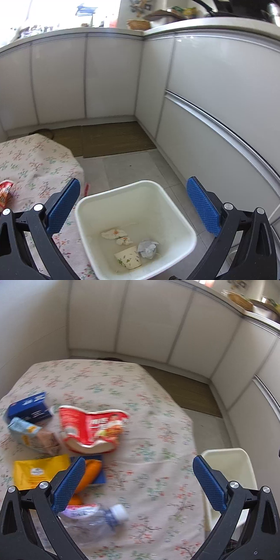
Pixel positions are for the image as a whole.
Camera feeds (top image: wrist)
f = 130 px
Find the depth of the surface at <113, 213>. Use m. 0.345 meters
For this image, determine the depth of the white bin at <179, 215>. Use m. 0.261 meters
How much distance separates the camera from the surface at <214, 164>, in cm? 41.2 centimeters
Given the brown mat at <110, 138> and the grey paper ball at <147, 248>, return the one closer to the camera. The grey paper ball
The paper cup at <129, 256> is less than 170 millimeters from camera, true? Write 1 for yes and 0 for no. 0
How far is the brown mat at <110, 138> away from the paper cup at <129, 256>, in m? 0.750 meters
